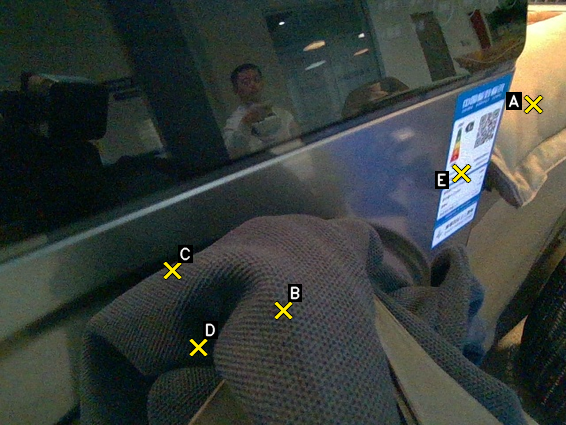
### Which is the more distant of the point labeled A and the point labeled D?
the point labeled A

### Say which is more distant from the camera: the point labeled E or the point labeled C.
the point labeled E

